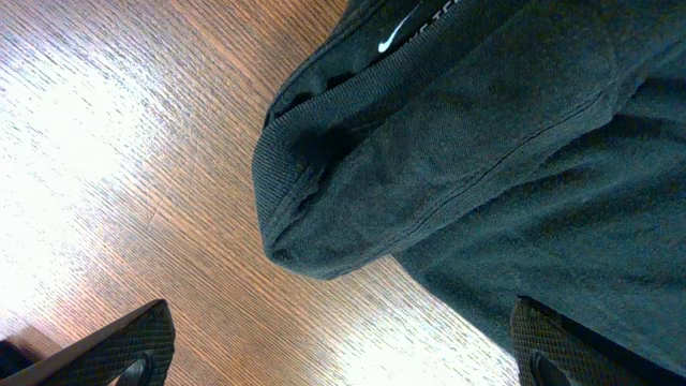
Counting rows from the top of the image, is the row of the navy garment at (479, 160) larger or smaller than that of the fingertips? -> The row number is smaller for the navy garment at (479, 160).
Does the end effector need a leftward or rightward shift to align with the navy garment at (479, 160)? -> Confirmed: right.
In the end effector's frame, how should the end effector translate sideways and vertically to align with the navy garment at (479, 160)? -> You'd move 49 millimeters right and 28 millimeters up.
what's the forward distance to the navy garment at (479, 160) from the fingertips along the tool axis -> Estimated 47 millimeters.
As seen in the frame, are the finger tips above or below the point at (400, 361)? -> In the frame, the finger tips are above the point at (400, 361).
